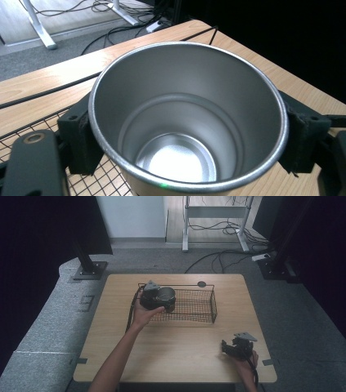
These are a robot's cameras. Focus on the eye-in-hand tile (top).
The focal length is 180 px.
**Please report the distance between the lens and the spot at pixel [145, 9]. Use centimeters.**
198.7 centimeters

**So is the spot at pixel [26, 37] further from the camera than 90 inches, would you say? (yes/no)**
no

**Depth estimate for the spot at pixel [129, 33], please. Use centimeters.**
165.6 centimeters

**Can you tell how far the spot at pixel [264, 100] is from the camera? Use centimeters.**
8.4 centimeters

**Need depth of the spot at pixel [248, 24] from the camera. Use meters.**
1.161 meters

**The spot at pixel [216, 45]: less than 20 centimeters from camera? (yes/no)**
no

